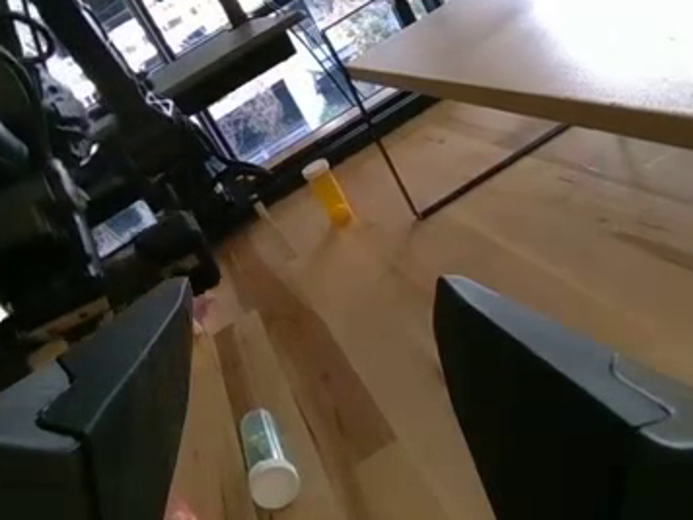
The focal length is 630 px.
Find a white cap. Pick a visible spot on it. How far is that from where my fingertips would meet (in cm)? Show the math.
Where the fingertips would meet: pixel (325, 300), depth ~ 10.9 cm
White cap: pixel (275, 476), depth ~ 33.3 cm
Ahead = object depth - fingertip depth = 33.3 - 10.9 = 22.4 cm
Right of the fingertips ~ -0.5 cm
Down from the fingertips ~ 13.1 cm
Straight-line distance = sqrt(ahead**2 + right**2 + down**2) = sqrt(22.4**2 + (-0.5)**2 + 13.1**2) = 26.0 cm
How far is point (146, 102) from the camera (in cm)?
72.4
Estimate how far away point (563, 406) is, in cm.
7.0
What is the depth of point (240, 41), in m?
1.144
